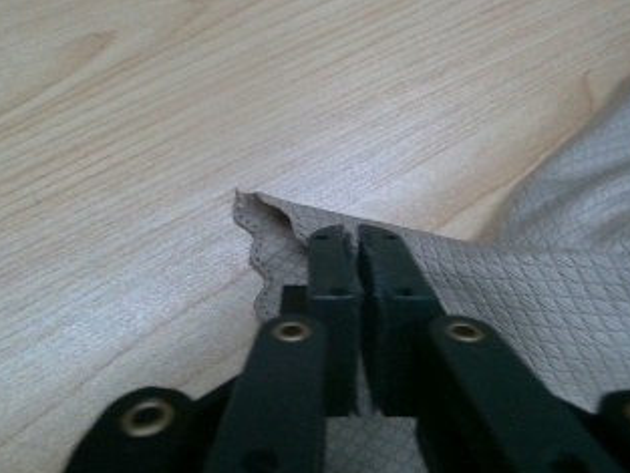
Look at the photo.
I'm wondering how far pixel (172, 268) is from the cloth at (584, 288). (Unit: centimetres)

9.5 cm.

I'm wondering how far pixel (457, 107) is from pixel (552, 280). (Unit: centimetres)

7.4 cm.

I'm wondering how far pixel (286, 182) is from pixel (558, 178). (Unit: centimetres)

8.0 cm.

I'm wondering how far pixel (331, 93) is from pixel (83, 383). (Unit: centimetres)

10.7 cm.

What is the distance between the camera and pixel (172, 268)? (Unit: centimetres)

11.2 cm.

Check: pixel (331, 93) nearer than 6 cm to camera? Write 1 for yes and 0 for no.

0

